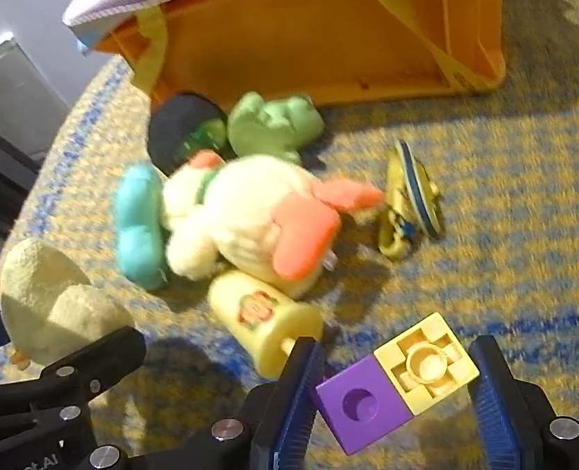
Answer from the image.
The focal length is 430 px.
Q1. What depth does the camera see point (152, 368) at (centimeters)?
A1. 24.5 centimeters.

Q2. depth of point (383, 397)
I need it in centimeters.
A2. About 9.7 centimeters from the camera.

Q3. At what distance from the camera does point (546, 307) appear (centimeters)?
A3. I'd say 17.6 centimeters.

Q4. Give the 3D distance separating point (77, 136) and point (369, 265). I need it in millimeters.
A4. Somewhere around 347 millimeters.

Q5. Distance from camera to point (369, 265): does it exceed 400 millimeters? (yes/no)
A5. No

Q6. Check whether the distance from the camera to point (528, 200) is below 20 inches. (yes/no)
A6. Yes

